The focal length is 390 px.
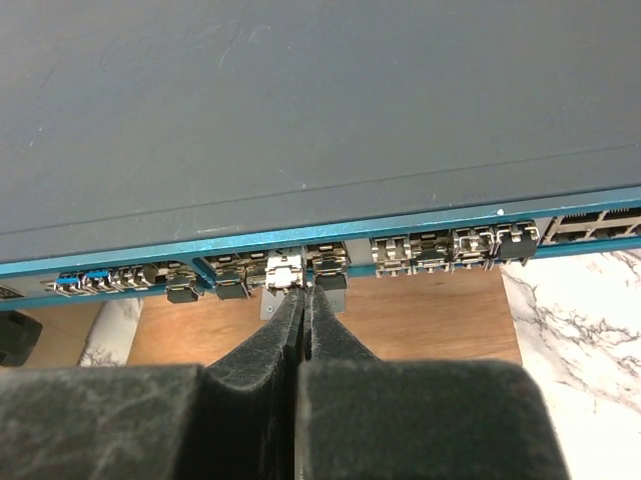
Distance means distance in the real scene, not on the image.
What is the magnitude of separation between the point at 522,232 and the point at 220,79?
15.6cm

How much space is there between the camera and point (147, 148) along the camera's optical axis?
185 mm

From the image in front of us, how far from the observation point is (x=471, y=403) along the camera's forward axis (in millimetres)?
32

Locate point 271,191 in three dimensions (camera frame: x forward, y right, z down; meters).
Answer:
(0.156, -0.021, -0.020)

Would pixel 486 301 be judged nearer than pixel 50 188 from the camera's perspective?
No

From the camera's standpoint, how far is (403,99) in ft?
0.536

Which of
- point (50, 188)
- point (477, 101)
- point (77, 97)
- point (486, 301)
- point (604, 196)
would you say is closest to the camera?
point (604, 196)

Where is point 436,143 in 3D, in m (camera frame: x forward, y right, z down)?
(0.149, 0.043, -0.038)

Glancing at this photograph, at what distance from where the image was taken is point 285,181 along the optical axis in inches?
6.18

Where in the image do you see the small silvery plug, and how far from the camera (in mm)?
(285, 272), 145 mm

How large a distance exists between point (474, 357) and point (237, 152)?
1.036ft

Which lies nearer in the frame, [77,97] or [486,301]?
[77,97]

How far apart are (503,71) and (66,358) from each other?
54.4 centimetres

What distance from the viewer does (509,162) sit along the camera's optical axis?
0.456 ft

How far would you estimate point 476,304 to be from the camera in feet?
1.331

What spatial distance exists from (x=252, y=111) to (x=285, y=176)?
44 mm

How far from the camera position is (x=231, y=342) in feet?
1.479

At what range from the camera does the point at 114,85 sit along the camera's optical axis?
215mm
